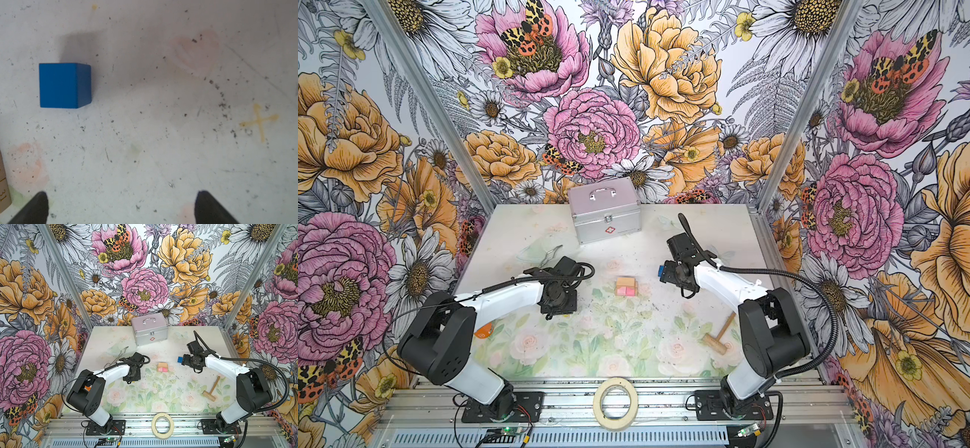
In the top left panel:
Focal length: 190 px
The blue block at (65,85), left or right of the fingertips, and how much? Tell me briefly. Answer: That's 1.5in to the left.
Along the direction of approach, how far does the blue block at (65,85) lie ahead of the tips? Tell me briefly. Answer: About 2.4in.
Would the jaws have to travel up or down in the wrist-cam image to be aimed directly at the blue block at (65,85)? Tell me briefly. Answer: Shift up.
